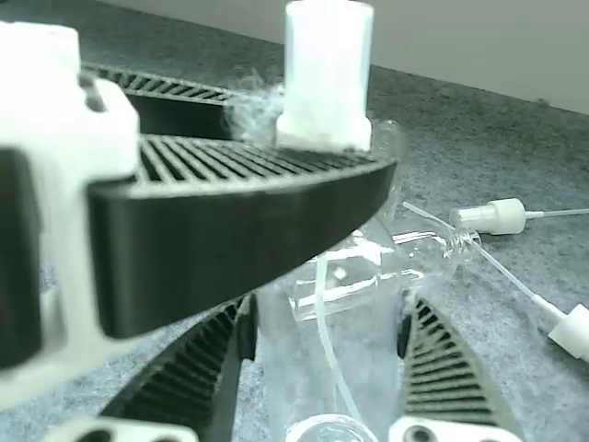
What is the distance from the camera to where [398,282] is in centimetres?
11.3

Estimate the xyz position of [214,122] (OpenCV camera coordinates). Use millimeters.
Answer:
(-24, -26, 109)

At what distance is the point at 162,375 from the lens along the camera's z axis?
0.088 m

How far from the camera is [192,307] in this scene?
58 mm

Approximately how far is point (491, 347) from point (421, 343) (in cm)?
14.1

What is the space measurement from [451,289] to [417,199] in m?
0.081

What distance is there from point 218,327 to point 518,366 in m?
0.173

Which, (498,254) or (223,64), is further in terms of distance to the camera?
(223,64)

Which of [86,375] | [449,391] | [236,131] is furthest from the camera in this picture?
[86,375]

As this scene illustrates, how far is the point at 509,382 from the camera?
0.672 ft

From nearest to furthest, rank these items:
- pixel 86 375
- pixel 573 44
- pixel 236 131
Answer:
pixel 236 131 < pixel 86 375 < pixel 573 44

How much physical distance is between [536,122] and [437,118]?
89 mm

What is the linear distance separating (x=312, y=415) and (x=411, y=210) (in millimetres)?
198

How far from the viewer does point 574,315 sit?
0.209 meters

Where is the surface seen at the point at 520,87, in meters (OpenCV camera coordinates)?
(0.211, -0.131, 0.408)

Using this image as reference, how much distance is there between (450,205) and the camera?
0.299m

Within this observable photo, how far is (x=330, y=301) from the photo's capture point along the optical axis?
0.109 m

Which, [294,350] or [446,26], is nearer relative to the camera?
[294,350]

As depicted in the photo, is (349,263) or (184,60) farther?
(184,60)

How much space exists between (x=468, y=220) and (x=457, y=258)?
2.6 cm

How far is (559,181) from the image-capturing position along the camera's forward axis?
1.051 feet

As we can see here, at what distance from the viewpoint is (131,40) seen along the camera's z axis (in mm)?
506

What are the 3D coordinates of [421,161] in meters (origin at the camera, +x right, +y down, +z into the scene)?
(0.095, -0.049, 0.337)
